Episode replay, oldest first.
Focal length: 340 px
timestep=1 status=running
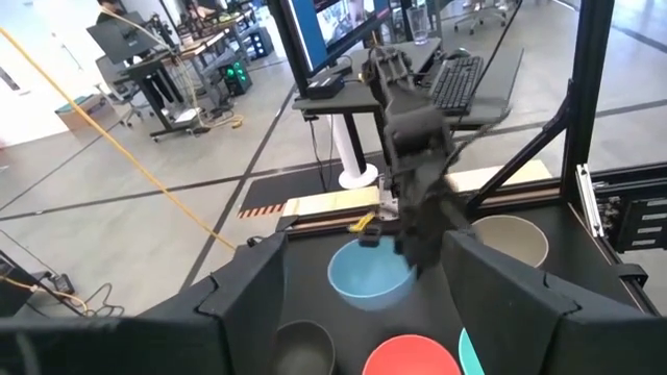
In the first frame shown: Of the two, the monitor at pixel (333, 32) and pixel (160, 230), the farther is pixel (160, 230).
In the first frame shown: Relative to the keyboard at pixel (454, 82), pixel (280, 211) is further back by 4ft.
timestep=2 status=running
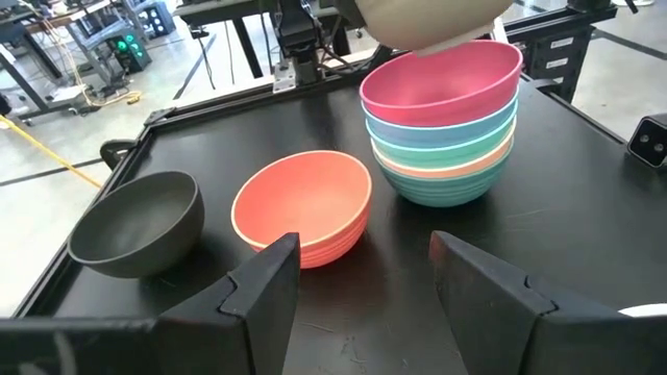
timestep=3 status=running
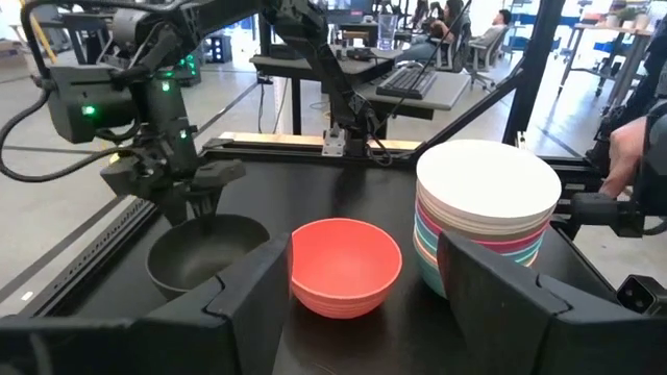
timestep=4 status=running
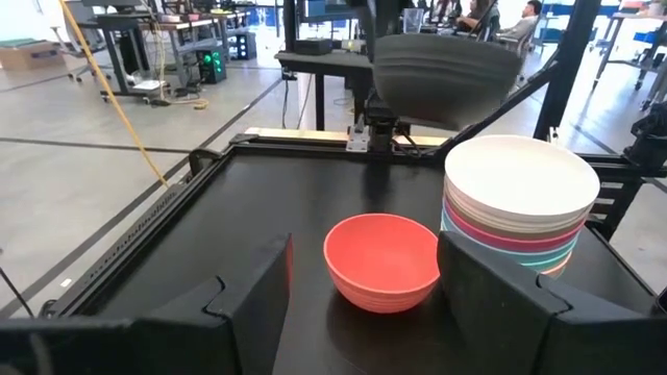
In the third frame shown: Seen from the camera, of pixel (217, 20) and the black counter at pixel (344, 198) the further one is the black counter at pixel (344, 198).
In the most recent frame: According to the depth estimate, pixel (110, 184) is 8ft from the camera.
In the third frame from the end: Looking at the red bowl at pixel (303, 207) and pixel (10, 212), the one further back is pixel (10, 212).
